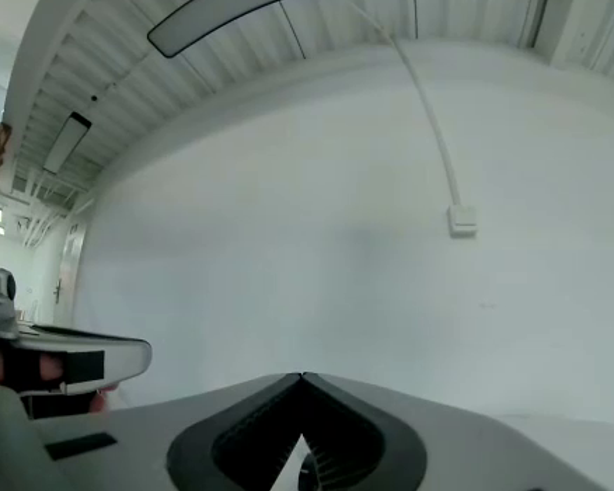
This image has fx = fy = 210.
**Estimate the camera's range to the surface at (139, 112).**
About 138.7 centimetres from the camera.

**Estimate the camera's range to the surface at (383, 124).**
About 79.0 centimetres from the camera.

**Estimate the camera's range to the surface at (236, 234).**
About 86.7 centimetres from the camera.

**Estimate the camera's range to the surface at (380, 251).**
About 65.9 centimetres from the camera.

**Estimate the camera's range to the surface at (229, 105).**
About 118.8 centimetres from the camera.

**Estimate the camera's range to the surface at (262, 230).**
About 82.8 centimetres from the camera.

